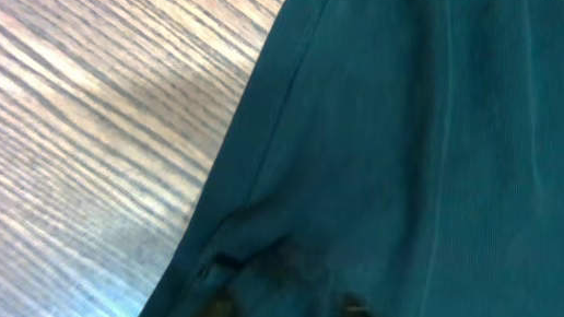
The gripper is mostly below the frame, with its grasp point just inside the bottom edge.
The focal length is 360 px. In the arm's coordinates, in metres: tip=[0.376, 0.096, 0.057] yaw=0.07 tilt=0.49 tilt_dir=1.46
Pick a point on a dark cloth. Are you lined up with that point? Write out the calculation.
Dark cloth: pixel (421, 187)
Where the gripper would land: (270, 259)
Error right in the image ≈ 0.069 m
Error up in the image ≈ 0.033 m
Image right, in the arm's axes = (cos(yaw), sin(yaw)) = (cos(0.07), sin(0.07)) = (0.998, 0.070)
Image up, in the arm's axes = (-sin(yaw), cos(yaw)) = (-0.070, 0.998)
Move = error right × image right + error up × image up = 0.069 × (0.998, 0.070) + 0.033 × (-0.070, 0.998) = (0.067, 0.038) m
New position = tip + move = (0.376, 0.096) + (0.067, 0.038) = (0.443, 0.134) m
Length of the move = √(0.067² + 0.038²) = 0.077 m
Lined up (within 0.02 m)? 0.077 ≥ 0.02, so no
